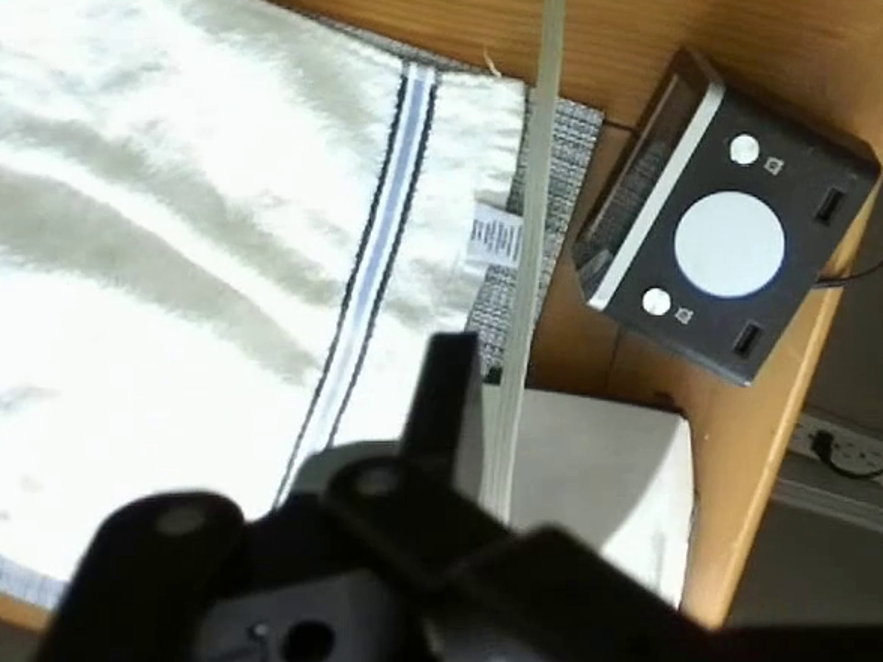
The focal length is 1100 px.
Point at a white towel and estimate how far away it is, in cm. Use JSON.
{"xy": [122, 195], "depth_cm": 48.8}
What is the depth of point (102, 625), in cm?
9.4
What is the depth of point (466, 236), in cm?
48.2
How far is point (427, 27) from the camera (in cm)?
46.0
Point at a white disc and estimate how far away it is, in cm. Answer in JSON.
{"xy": [729, 236], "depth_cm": 39.8}
